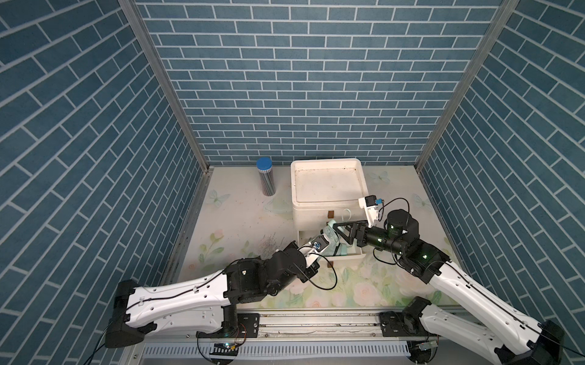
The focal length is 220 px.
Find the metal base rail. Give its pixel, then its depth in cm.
(275, 326), 76.7 cm
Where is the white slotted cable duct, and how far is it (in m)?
(397, 348), 0.717 m
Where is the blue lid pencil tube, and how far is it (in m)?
(264, 165), 0.961 m
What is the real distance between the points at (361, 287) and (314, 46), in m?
0.904
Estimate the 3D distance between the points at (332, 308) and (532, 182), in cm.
73.5
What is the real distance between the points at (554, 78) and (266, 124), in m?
0.968
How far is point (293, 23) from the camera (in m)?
0.757
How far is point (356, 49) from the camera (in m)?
0.821
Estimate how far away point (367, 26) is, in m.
0.765
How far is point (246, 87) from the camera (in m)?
0.932
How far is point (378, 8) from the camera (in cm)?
73.1
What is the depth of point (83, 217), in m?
0.572
